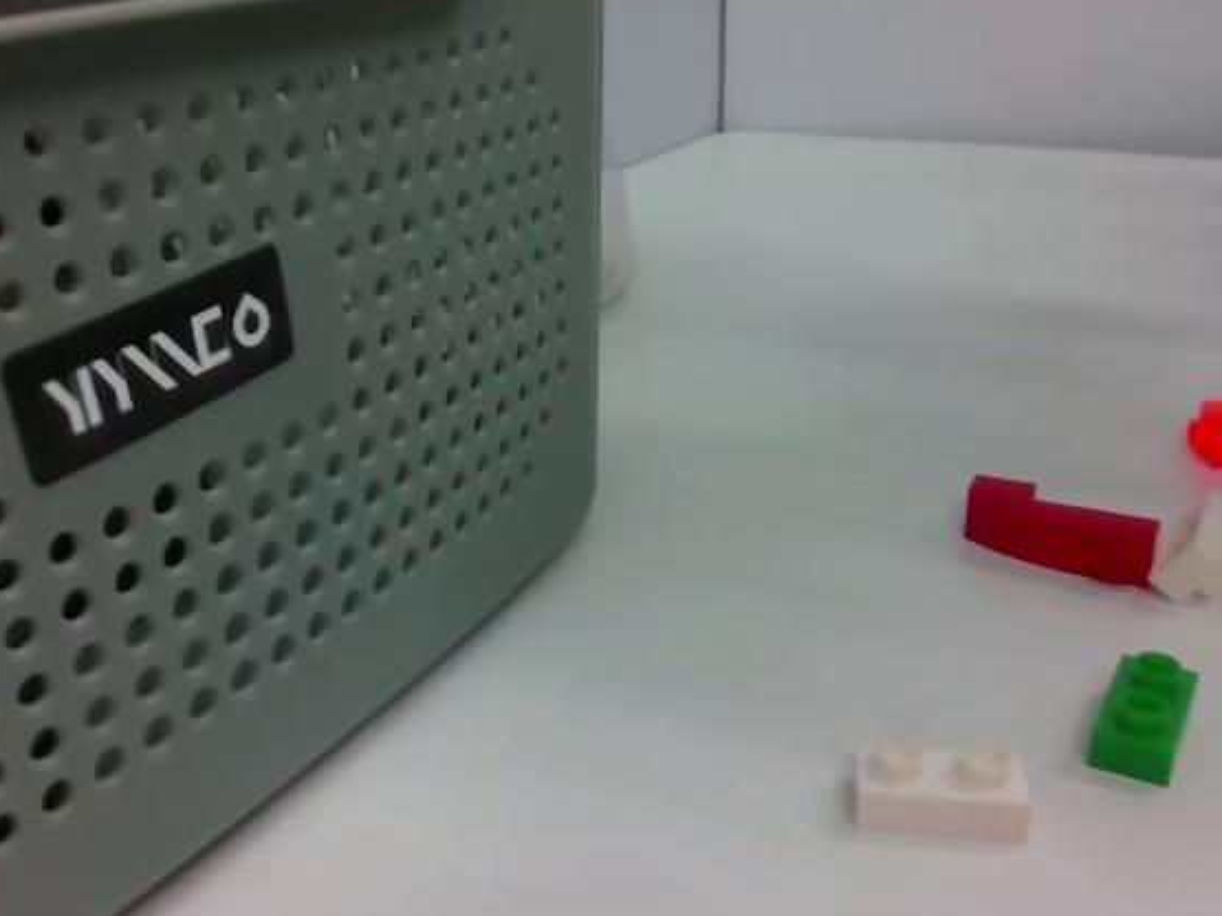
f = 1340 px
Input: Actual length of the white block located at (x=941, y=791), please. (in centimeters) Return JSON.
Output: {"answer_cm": 3.2}
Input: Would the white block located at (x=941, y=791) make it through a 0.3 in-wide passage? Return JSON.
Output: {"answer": false}
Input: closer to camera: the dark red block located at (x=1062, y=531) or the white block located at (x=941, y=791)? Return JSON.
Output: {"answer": "white block"}
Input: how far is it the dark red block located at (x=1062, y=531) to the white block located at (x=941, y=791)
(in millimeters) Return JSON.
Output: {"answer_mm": 118}
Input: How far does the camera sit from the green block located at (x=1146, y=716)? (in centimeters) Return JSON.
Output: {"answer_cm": 27.2}
